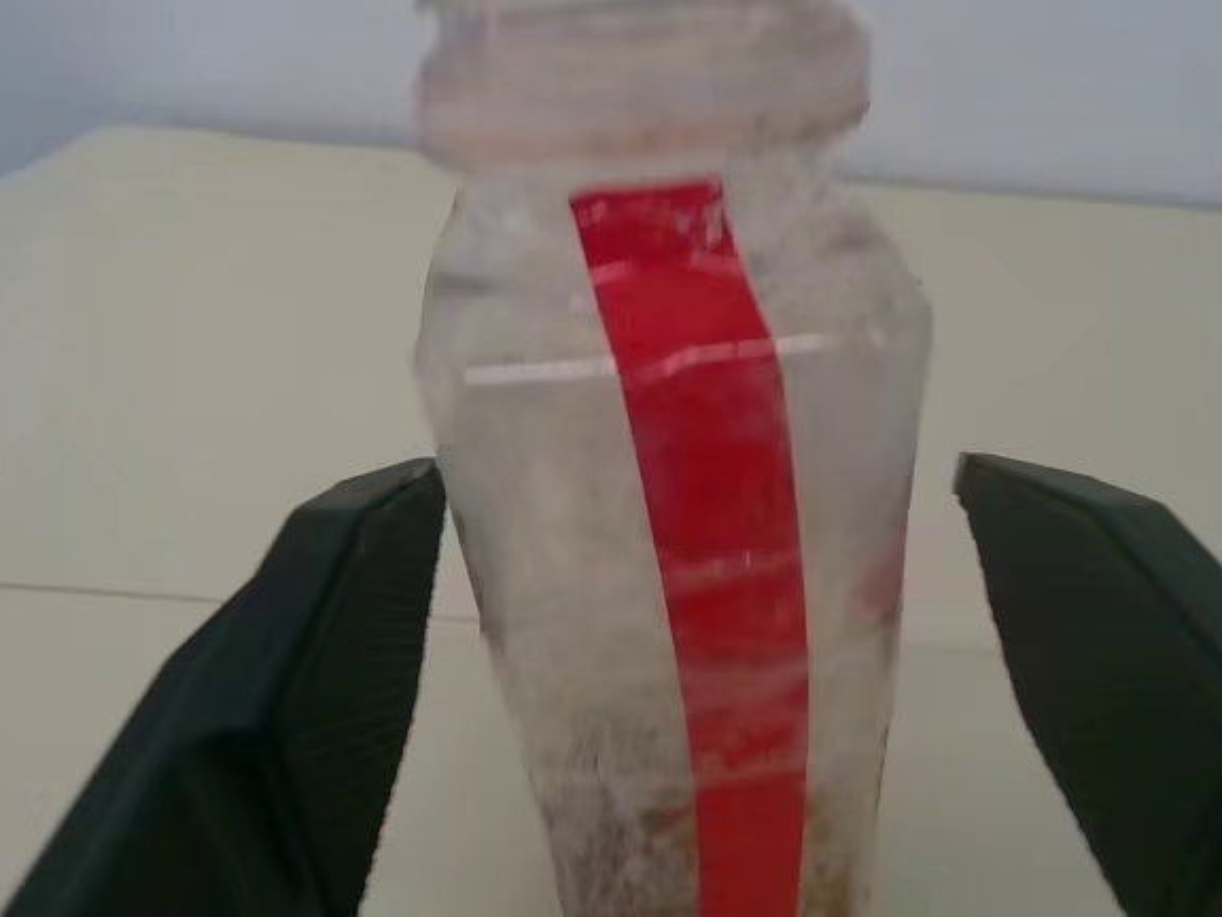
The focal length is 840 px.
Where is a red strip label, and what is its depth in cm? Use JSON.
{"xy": [690, 338], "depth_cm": 7.1}
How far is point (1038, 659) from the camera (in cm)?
8.2
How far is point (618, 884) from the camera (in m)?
0.107
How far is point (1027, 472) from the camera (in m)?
0.088
